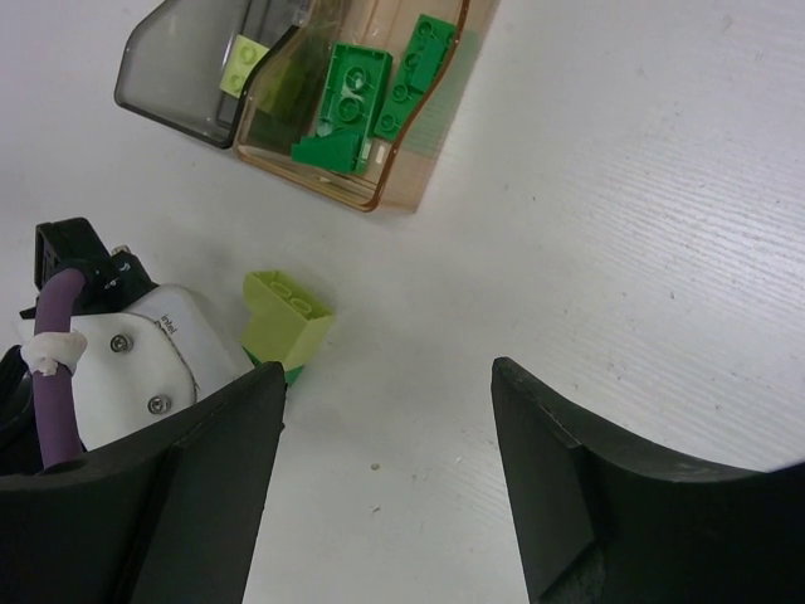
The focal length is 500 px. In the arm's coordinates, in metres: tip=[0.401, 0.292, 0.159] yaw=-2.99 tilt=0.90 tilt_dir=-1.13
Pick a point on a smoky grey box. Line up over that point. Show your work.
Smoky grey box: at (170, 69)
Going straight down, the gripper lands at: (476, 334)
Offset right in the image ≈ -0.160 m
Offset up in the image ≈ 0.148 m
Image right, in the arm's axes = (cos(yaw), sin(yaw)) = (cos(-2.99), sin(-2.99)) = (-0.989, -0.151)
Image up, in the arm's axes = (-sin(yaw), cos(yaw)) = (0.151, -0.989)
Move = offset right · image right + offset up · image up = -0.160 · (-0.989, -0.151) + 0.148 · (0.151, -0.989) = (0.181, -0.122) m
Target = tip + move = (0.401, 0.292) + (0.181, -0.122) = (0.582, 0.170) m
Distance to move = √(0.181² + (-0.122)²) = 0.218 m
Lined up already (within 0.02 m)? 0.218 ≥ 0.02, so no
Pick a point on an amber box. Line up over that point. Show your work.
Amber box: at (434, 145)
Going straight down, the gripper lands at: (476, 334)
Offset right in the image ≈ -0.017 m
Offset up in the image ≈ 0.098 m
Image right, in the arm's axes = (cos(yaw), sin(yaw)) = (cos(-2.99), sin(-2.99)) = (-0.989, -0.151)
Image up, in the arm's axes = (-sin(yaw), cos(yaw)) = (0.151, -0.989)
Move = offset right · image right + offset up · image up = -0.017 · (-0.989, -0.151) + 0.098 · (0.151, -0.989) = (0.032, -0.094) m
Target = tip + move = (0.401, 0.292) + (0.032, -0.094) = (0.433, 0.198) m
Distance to move = √(0.032² + (-0.094)²) = 0.099 m
Lined up already (within 0.02 m)? 0.099 ≥ 0.02, so no
